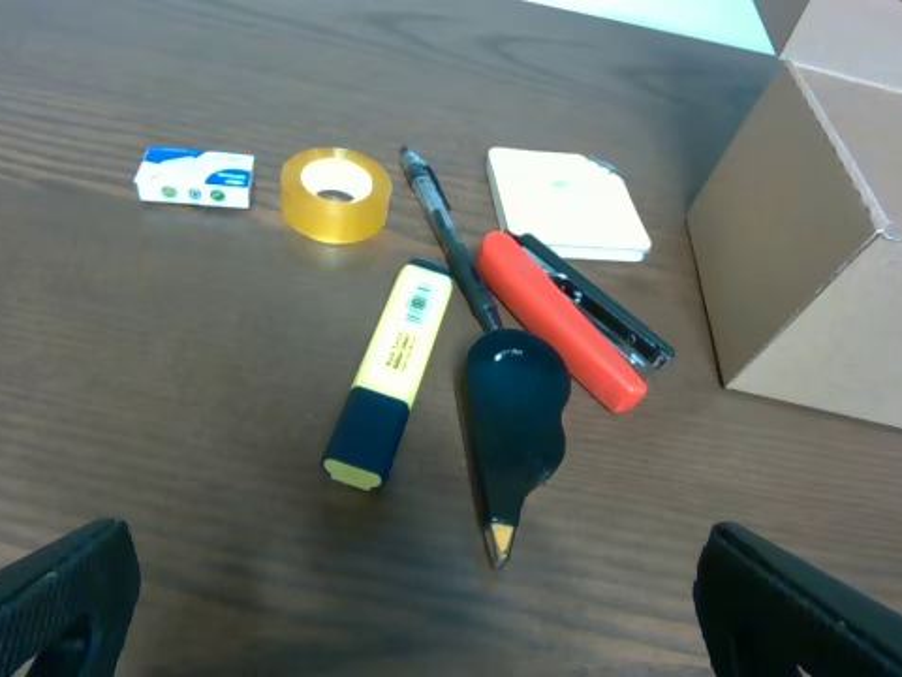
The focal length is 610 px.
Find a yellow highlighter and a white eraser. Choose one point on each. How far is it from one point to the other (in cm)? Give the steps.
Yellow highlighter: pixel (363, 442), depth: about 21.9 cm
White eraser: pixel (185, 175), depth: about 29.3 cm
Gap across the image: about 14.8 cm
Depth gap = 29.3 - 21.9 = 7.4 cm
Distance = sqrt(gap across the image^2 + depth gap^2) = sqrt(14.8^2 + 7.4^2) = 16.5 cm
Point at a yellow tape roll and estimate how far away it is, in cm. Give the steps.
Location: (335, 181)
Edges: (282, 196), (389, 196)
Apparent size = 389 - 282 = 107 px
Real size: about 5.2 cm
Depth = focal length * real size / apparent size = 610 * 5.2 / 107 = 29.6 cm
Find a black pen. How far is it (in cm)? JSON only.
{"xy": [427, 187], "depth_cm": 32.9}
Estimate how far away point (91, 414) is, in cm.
22.5
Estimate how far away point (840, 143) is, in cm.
24.1
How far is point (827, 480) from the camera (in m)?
0.266
